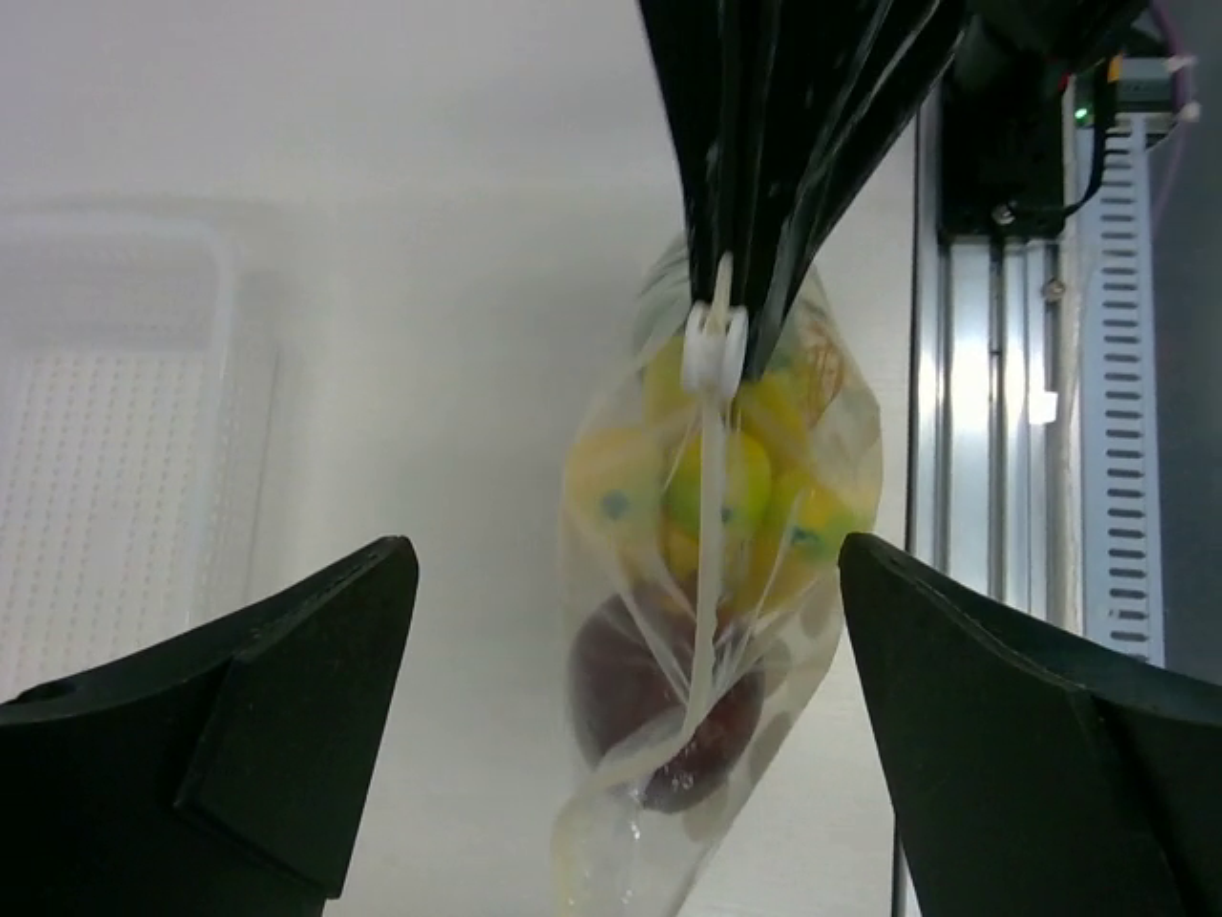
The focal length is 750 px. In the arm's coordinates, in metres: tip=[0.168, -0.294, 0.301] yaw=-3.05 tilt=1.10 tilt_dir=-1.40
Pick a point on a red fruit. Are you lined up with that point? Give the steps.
Red fruit: at (621, 692)
Spot straight below the gripper: (655, 573)
Error right in the image ≈ -0.013 m
Error up in the image ≈ -0.033 m
Image right, in the arm's axes = (cos(yaw), sin(yaw)) = (cos(-3.05), sin(-3.05)) = (-0.996, -0.091)
Image up, in the arm's axes = (-sin(yaw), cos(yaw)) = (0.091, -0.996)
Move = error right × image right + error up × image up = -0.013 × (-0.996, -0.091) + (-0.033) × (0.091, -0.996) = (0.010, 0.034) m
Target = tip + move = (0.168, -0.294) + (0.010, 0.034) = (0.178, -0.260) m
Distance to move = √(0.010² + 0.034²) = 0.035 m
Lined up (within 0.02 m)? 0.035 ≥ 0.02, so no
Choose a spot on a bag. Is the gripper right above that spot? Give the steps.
Bag: at (684, 629)
Spot straight below the gripper: (655, 573)
Error right in the image ≈ 0.008 m
Error up in the image ≈ -0.015 m
Image right, in the arm's axes = (cos(yaw), sin(yaw)) = (cos(-3.05), sin(-3.05)) = (-0.996, -0.091)
Image up, in the arm's axes = (-sin(yaw), cos(yaw)) = (0.091, -0.996)
Move = error right × image right + error up × image up = 0.008 × (-0.996, -0.091) + (-0.015) × (0.091, -0.996) = (-0.009, 0.014) m
Target = tip + move = (0.168, -0.294) + (-0.009, 0.014) = (0.159, -0.280) m
Distance to move = √((-0.009)² + 0.014²) = 0.017 m
Lined up (within 0.02 m)? 0.017 < 0.02, so yes
